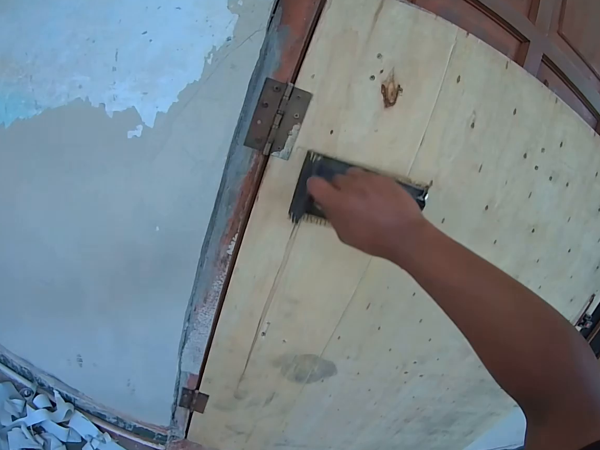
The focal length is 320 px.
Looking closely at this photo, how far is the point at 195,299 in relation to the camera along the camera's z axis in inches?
20.32

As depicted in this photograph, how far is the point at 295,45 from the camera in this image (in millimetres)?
363

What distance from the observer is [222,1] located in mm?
314

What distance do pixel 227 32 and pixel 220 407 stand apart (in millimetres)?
740

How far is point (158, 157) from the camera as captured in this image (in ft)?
1.271

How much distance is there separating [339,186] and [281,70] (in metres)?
0.168

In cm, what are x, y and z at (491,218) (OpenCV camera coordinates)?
(29.8, -1.0, 43.9)

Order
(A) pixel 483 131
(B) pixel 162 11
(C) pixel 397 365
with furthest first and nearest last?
(C) pixel 397 365 > (A) pixel 483 131 > (B) pixel 162 11

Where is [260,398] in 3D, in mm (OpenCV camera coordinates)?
(-81, 377, 623)

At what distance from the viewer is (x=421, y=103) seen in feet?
1.254

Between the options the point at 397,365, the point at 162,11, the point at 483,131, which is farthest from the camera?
the point at 397,365

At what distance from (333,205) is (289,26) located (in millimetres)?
235

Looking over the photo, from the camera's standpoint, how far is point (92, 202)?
0.408 m

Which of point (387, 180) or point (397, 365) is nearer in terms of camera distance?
point (387, 180)

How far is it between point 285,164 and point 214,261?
188 mm

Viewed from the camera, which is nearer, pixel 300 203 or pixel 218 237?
pixel 300 203

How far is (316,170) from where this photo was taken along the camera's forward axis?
40.4 centimetres

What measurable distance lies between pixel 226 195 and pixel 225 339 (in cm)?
28.2

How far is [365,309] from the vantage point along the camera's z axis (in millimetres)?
511

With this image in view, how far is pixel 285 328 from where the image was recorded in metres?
0.538

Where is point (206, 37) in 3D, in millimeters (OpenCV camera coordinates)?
(-111, -229, 333)

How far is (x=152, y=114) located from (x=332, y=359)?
1.655ft
